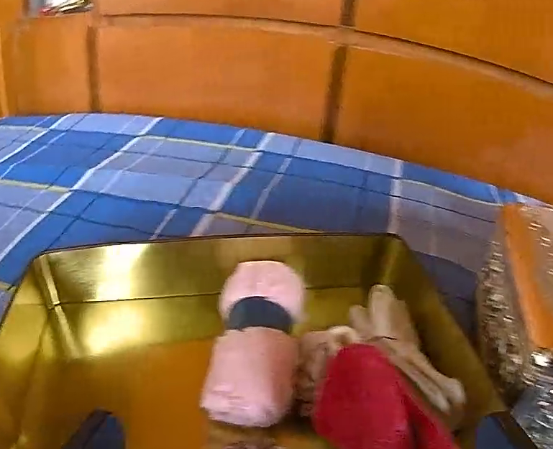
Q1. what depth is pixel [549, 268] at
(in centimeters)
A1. Approximately 23.1 centimeters

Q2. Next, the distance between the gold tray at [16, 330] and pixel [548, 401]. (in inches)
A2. Approximately 12.6 inches

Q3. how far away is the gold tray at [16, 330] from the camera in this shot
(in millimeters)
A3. Approximately 245 millimeters

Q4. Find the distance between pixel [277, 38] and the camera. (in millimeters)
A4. Approximately 566 millimeters

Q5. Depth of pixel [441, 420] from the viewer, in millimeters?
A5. Approximately 222 millimeters

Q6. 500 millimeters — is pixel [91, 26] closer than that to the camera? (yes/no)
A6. No

